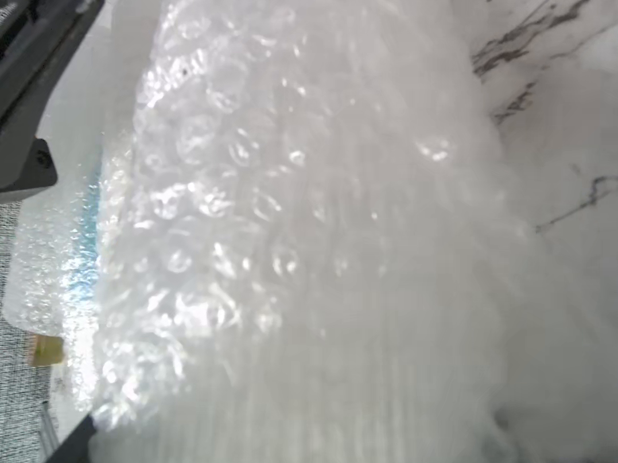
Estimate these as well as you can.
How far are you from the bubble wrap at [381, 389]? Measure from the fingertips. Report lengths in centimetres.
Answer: 3.7 cm
